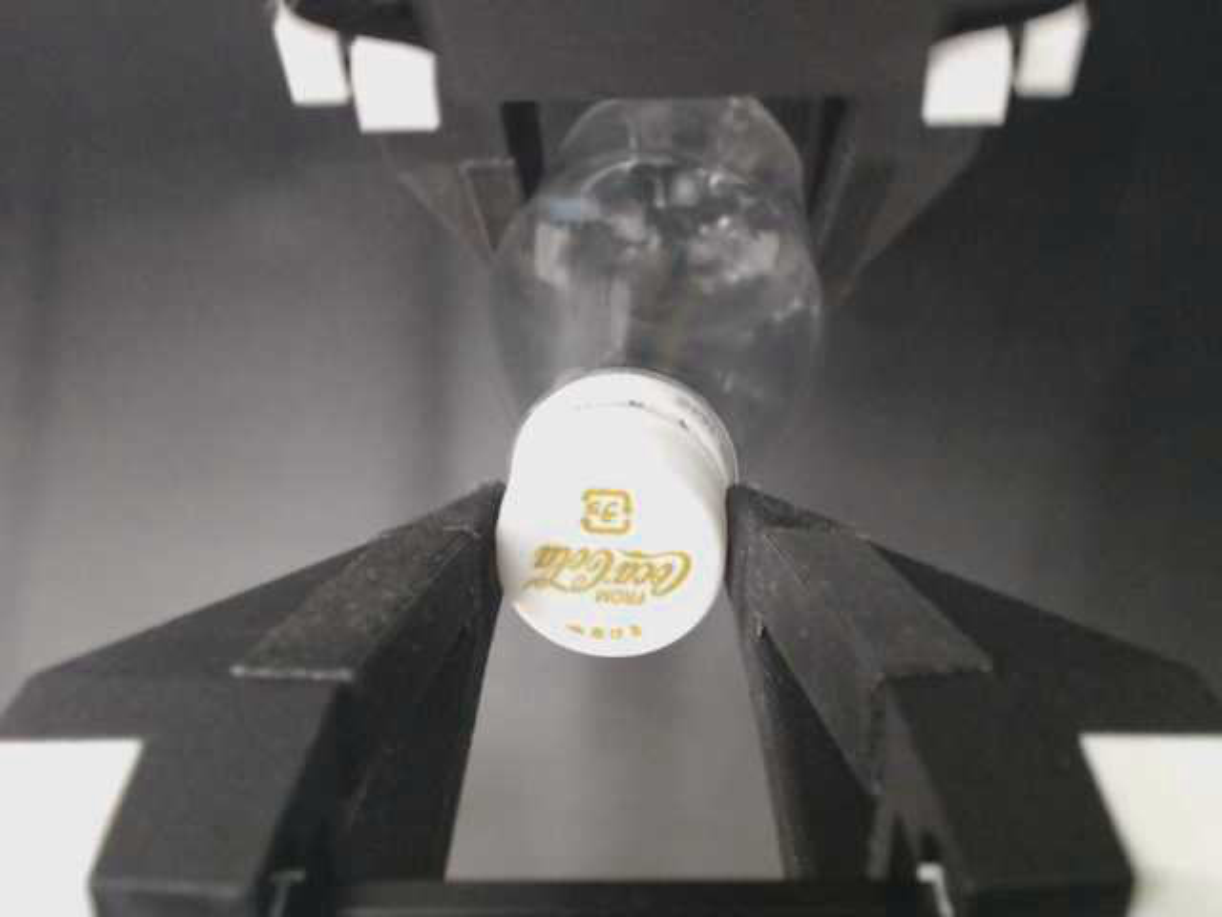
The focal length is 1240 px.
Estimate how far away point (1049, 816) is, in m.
0.08
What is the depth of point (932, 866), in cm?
8.3
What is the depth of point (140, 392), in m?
0.39
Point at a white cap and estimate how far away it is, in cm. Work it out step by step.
Location: (621, 469)
Edge pixels: (596, 655), (634, 370)
Span in the image = √((634 - 596)² + (655 - 370)²) = 288 px
Physical span ≈ 4.0 cm
Distance = focal length · physical span / span in the image = 1240 · 4.0 / 288 = 17.2 cm
